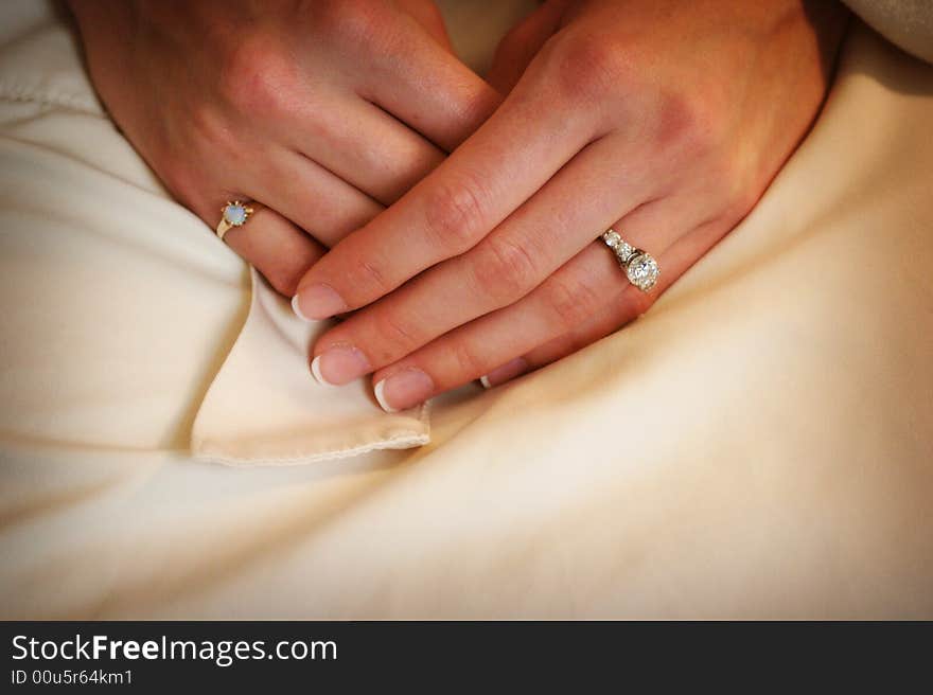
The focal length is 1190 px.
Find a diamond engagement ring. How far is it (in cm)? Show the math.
Location: (633, 262)
Opposite edges: (606, 230), (654, 284)
Apparent size = sqrt((654 - 606)^2 + (284 - 230)^2) = 72 px
Actual size: about 1.7 cm
Distance = focal length * actual size / apparent size = 1190 * 1.7 / 72 = 28.1 cm
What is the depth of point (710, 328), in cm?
26.6
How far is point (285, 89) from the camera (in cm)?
27.9
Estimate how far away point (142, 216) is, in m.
0.29
